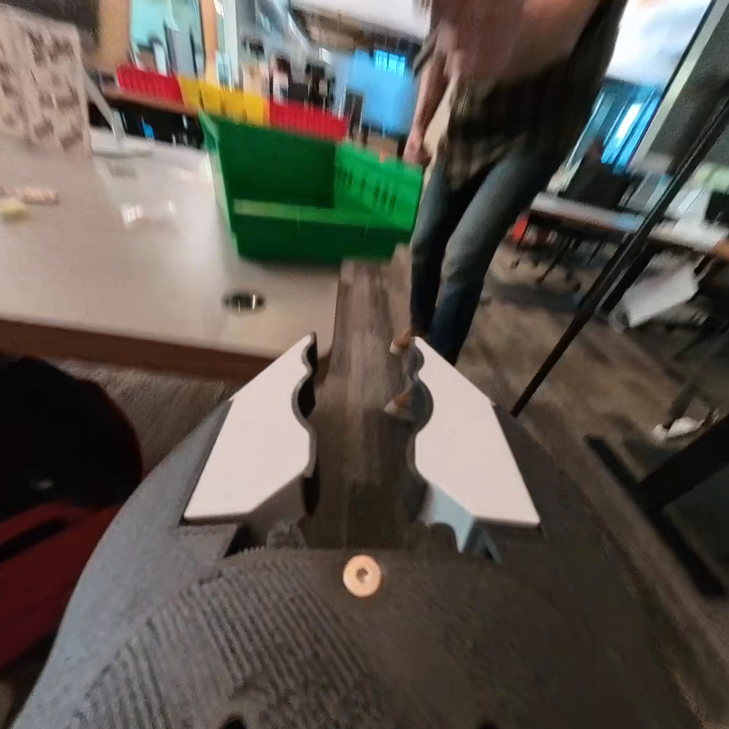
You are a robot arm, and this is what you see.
(1) the camera and the white tabletop @ (118,256) less than 0.2m apart?
Solution: No
(2) nearer the camera? the spot at pixel (564,152) or the spot at pixel (37,458)
Solution: The spot at pixel (37,458)
(3) How far is the spot at pixel (714,363) from where the picture was taken in meters?
Solution: About 2.289m
